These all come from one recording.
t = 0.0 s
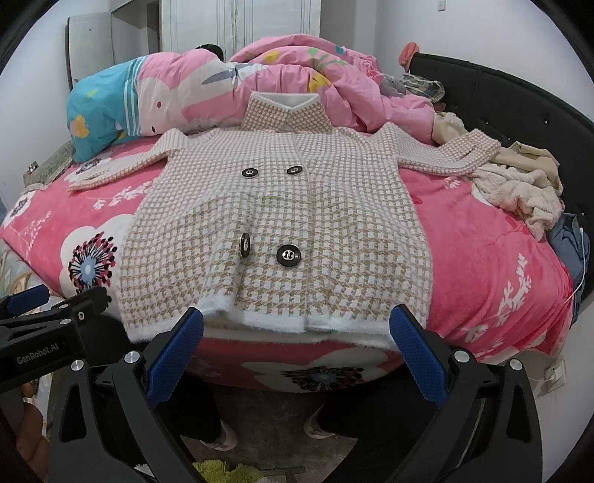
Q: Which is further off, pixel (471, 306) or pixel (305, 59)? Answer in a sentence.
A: When pixel (471, 306) and pixel (305, 59) are compared by camera distance, the farther is pixel (305, 59).
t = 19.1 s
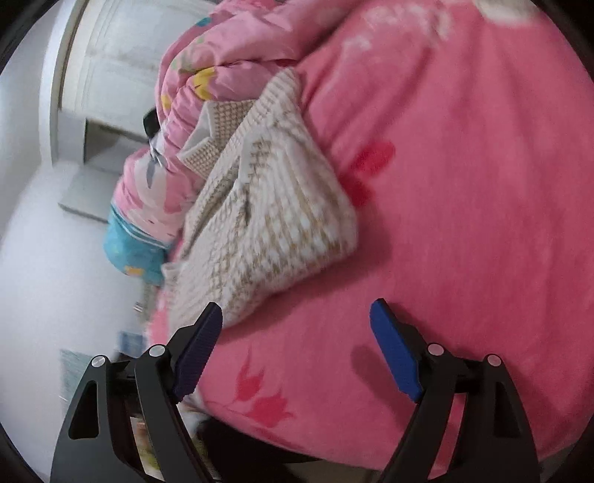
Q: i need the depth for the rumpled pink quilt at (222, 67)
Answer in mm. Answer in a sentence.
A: The range from the camera to the rumpled pink quilt at (222, 67) is 331mm.
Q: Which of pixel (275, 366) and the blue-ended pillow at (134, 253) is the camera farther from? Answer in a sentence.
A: Comparing how far pixel (275, 366) and the blue-ended pillow at (134, 253) are from the camera, the farther is the blue-ended pillow at (134, 253).
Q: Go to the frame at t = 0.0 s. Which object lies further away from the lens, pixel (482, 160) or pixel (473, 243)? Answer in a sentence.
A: Between pixel (482, 160) and pixel (473, 243), the one lying at greater depth is pixel (482, 160).
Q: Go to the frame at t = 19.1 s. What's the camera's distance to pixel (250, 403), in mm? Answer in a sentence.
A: The distance from the camera to pixel (250, 403) is 153mm.
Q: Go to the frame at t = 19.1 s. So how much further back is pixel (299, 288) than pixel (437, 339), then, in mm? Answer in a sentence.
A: Relative to pixel (437, 339), pixel (299, 288) is further back by 76mm.
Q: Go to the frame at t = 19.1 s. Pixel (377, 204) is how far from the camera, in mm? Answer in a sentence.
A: The range from the camera to pixel (377, 204) is 109mm.
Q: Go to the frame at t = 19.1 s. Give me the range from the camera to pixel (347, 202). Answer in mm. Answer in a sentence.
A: Looking through the camera, pixel (347, 202) is about 115mm away.
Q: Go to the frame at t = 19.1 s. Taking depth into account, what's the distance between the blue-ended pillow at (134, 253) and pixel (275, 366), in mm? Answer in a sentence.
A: Measured point to point, the blue-ended pillow at (134, 253) and pixel (275, 366) are 877mm apart.
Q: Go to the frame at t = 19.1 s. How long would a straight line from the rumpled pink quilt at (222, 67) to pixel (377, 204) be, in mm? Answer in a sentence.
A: A straight line from the rumpled pink quilt at (222, 67) to pixel (377, 204) would be 438mm long.
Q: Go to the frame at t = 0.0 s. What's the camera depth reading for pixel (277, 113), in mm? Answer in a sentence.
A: Pixel (277, 113) appears at a camera distance of 528mm.
